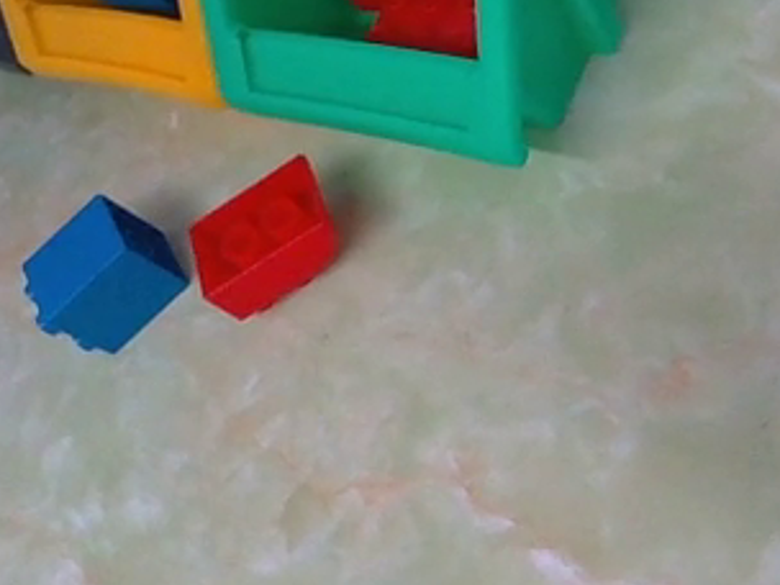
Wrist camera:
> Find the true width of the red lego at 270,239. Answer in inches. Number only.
1.9
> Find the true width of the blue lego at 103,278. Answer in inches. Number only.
2.0
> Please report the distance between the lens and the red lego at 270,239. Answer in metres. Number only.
0.321
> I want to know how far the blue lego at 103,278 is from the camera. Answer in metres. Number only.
0.331
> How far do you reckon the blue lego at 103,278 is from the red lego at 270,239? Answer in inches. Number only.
2.4
